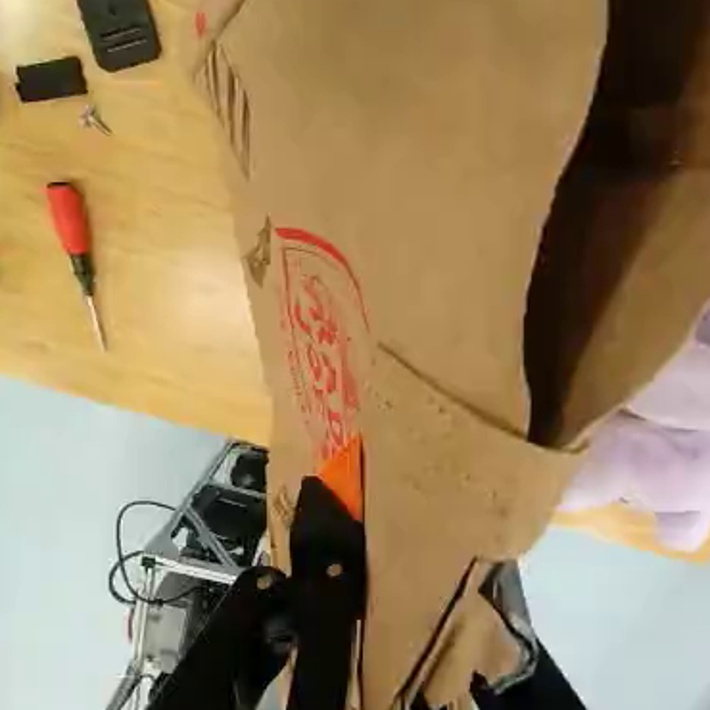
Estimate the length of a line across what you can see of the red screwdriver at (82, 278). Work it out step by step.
Real span ~ 16.4 cm
Opposite edges: (62, 183), (97, 344)
Span in pixels = sqrt((97 - 62)**2 + (344 - 183)**2) = 165 px
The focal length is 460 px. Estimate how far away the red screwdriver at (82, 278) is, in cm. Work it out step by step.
Distance from the camera = focal length * real span / span in pixels = 460 * 16.4 / 165 = 45.7 cm
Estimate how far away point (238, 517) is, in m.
0.949
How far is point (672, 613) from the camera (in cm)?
149.6
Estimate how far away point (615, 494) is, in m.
0.455
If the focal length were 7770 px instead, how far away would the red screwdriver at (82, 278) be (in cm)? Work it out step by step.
Distance from the camera = focal length * real span / span in pixels = 7770 * 16.4 / 165 = 772.3 cm
